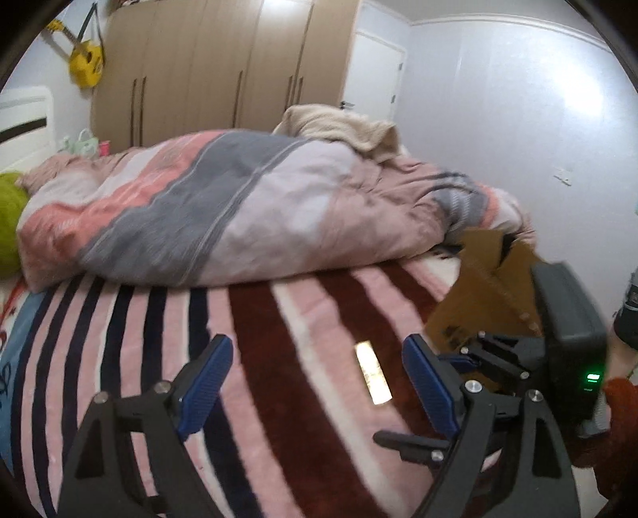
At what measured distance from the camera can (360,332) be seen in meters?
0.337

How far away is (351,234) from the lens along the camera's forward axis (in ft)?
1.376

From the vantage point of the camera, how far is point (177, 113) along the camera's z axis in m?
1.341

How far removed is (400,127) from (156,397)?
124.56 inches

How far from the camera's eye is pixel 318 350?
306 mm

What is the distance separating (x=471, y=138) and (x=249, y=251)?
231.1 centimetres

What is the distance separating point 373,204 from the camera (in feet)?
1.638

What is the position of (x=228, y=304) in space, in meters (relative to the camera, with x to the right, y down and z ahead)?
(-0.135, 0.052, 0.348)

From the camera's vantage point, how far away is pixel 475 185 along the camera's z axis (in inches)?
25.23

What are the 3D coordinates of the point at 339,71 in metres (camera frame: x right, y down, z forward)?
(0.182, -1.701, 1.588)

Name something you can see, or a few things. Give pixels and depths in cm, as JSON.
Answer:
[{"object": "striped bed blanket", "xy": [258, 326], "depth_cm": 32.0}, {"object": "cardboard box", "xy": [484, 295], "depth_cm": 23.6}, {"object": "gold bar", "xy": [372, 379], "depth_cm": 27.8}]

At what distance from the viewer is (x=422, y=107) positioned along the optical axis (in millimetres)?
2086

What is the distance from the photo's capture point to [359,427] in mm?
228

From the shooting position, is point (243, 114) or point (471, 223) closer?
point (471, 223)

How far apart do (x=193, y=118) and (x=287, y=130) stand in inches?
50.26

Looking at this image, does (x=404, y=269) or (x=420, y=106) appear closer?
(x=404, y=269)

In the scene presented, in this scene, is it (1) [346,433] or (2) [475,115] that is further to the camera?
(2) [475,115]

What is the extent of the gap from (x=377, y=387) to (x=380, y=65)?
10.382 feet
